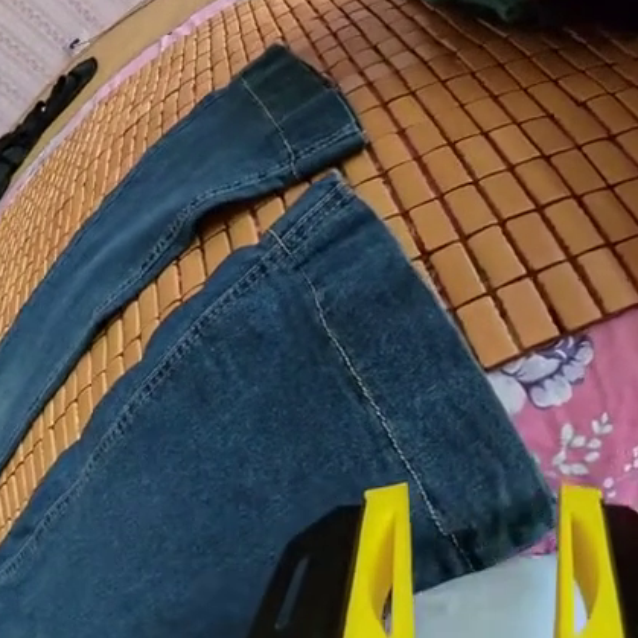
How far away from the viewer does the spot at pixel (x=573, y=181) sit?
Answer:
About 22.5 cm.
Is the distance from the camera to the spot at pixel (x=541, y=209) smaller than the distance from the camera to the spot at pixel (x=561, y=459)? Answer yes or no.
Answer:
No.
Say whether the spot at pixel (x=157, y=414) is located less than 20 cm from the camera that shot this. Answer yes or no.
Answer:
No.
Is the spot at pixel (x=169, y=236) more in the foreground than the spot at pixel (x=472, y=436)? Answer yes or no.
Answer:
No.
